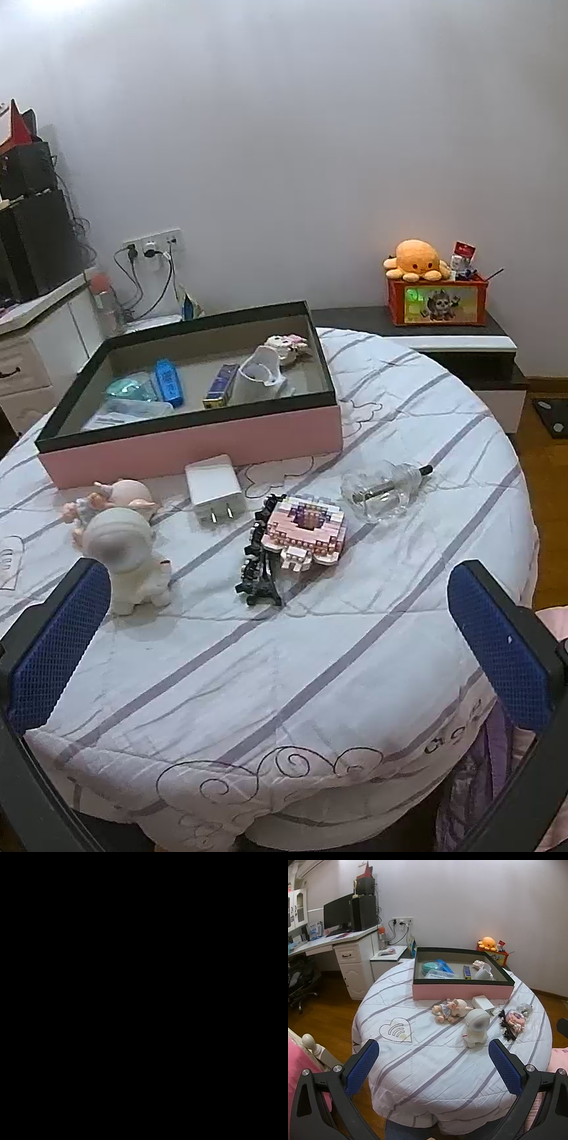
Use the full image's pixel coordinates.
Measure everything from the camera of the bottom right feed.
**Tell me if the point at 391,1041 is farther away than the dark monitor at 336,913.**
Nope.

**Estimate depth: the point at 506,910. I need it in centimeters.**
It's roughly 101.9 centimeters from the lens.

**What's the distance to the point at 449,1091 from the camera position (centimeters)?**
Around 16.9 centimeters.

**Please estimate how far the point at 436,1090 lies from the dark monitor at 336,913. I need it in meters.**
Looks like 1.824 meters.

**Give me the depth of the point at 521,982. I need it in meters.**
0.426 meters or so.

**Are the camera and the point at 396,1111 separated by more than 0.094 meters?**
Yep.

